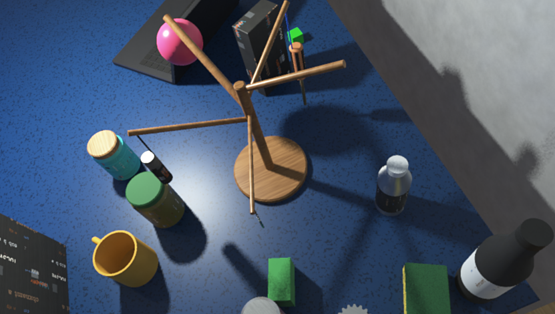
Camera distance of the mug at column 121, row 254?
699mm
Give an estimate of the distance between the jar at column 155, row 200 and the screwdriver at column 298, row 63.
331mm
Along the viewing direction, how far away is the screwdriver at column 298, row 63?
660mm
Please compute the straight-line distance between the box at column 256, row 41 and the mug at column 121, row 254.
460mm
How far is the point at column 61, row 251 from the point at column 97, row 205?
105mm
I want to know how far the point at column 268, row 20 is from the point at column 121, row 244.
482mm
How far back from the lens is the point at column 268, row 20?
719mm
